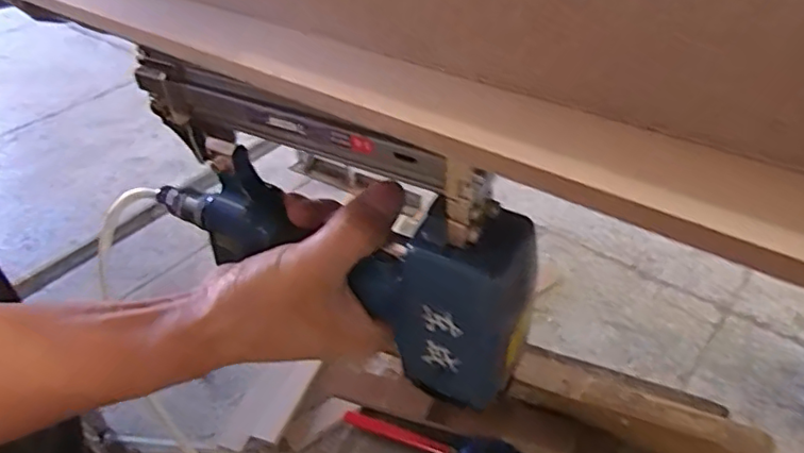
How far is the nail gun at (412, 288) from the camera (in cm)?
32.0
